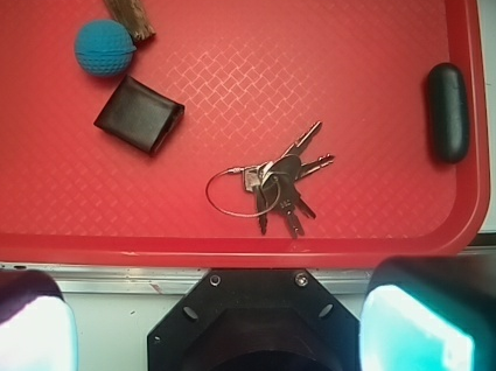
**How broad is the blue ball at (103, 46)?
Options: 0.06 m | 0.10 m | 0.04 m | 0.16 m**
0.04 m

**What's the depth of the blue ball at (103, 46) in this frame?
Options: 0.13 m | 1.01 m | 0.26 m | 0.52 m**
0.26 m

